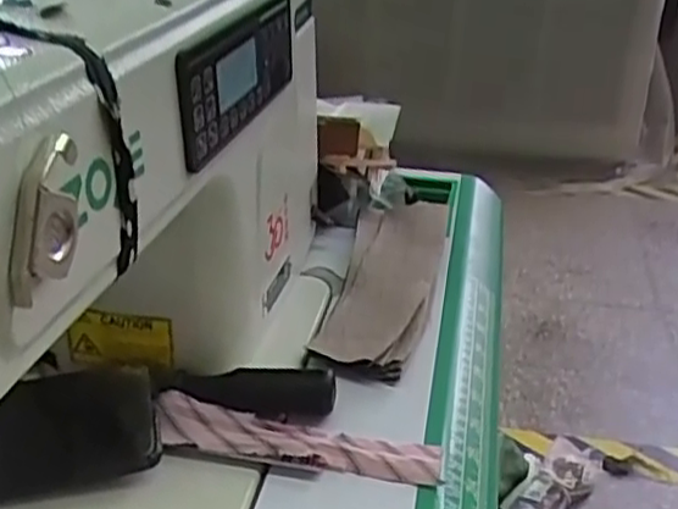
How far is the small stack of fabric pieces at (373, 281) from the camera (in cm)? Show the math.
Endpoints: (421, 201), (353, 372)
Actual span ≈ 12.7 cm
Span in the image = √((421 - 353)² + (372 - 201)²) = 184 px
Focal length ≈ 820 px
Depth = focal length × actual span / span in the image = 820 × 12.7 / 184 = 56.6 cm
